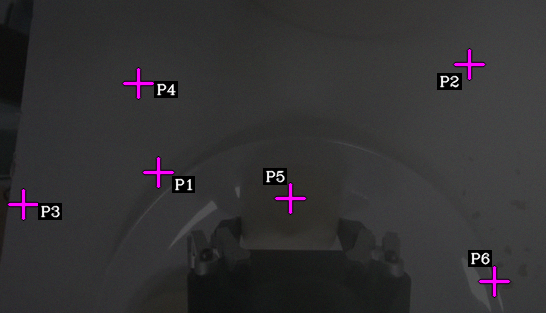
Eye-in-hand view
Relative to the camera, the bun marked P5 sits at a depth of 22.7 cm.
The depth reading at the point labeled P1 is 24.5 cm.
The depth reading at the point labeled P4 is 25.3 cm.
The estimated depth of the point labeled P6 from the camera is 22.2 cm.
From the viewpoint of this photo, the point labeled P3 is 24.1 cm away.
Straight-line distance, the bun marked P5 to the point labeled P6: 17.4 cm.
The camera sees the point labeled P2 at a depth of 25.6 cm.
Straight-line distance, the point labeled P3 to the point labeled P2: 41.4 cm.
